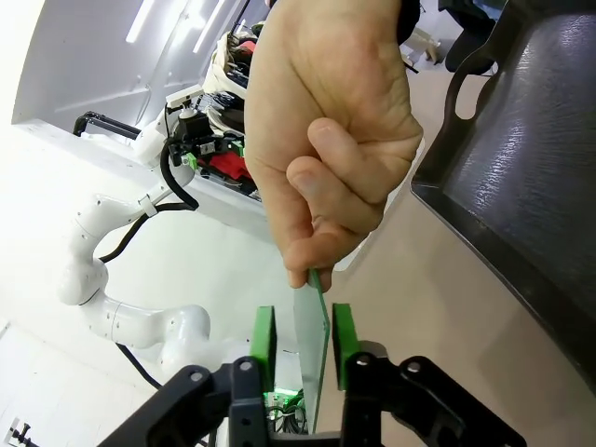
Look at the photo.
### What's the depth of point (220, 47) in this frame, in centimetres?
Relative to the camera, point (220, 47) sits at a depth of 158.8 cm.

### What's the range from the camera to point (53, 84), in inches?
Seen from the camera, point (53, 84) lies at a depth of 67.5 in.

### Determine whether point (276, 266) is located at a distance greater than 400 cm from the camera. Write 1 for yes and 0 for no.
0

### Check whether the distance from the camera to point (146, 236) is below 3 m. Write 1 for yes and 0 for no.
1

